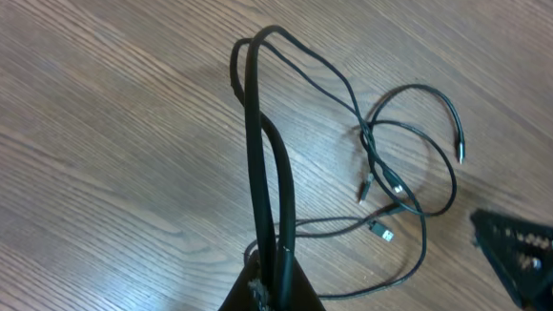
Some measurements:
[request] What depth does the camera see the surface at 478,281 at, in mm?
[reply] About 430 mm
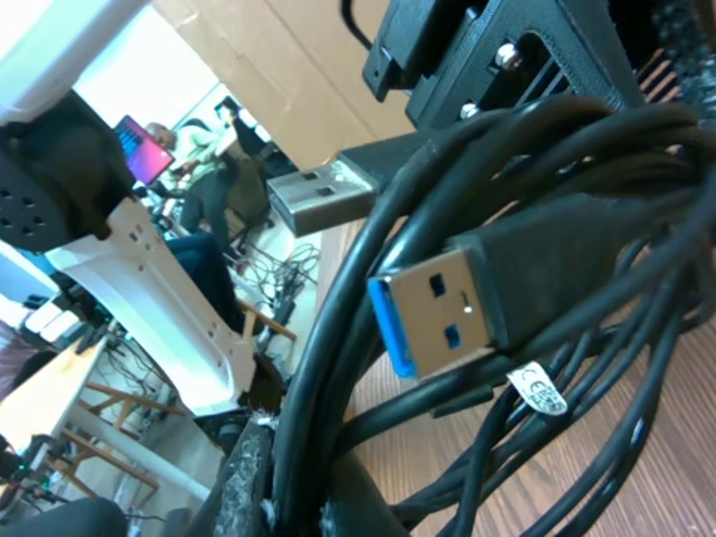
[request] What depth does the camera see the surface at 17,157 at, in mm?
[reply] About 259 mm
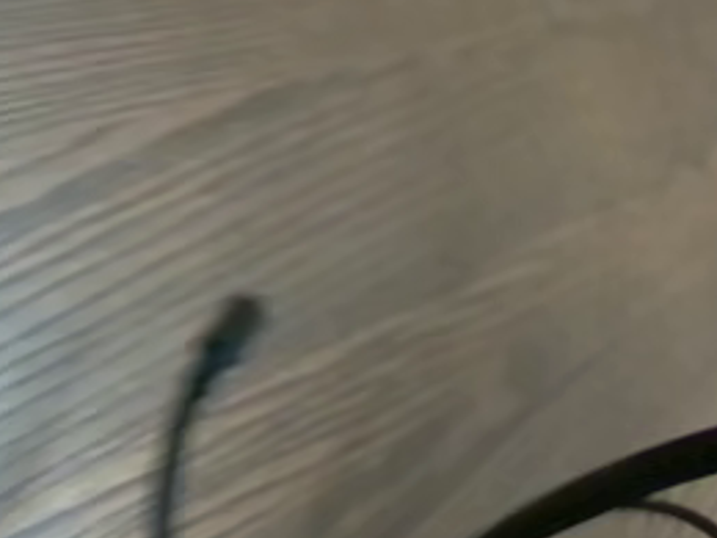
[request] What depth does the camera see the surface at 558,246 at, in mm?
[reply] About 516 mm
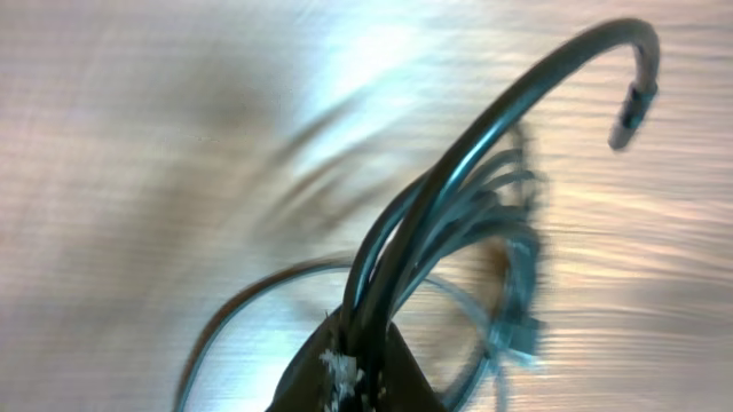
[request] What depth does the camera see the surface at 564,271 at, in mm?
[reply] About 200 mm
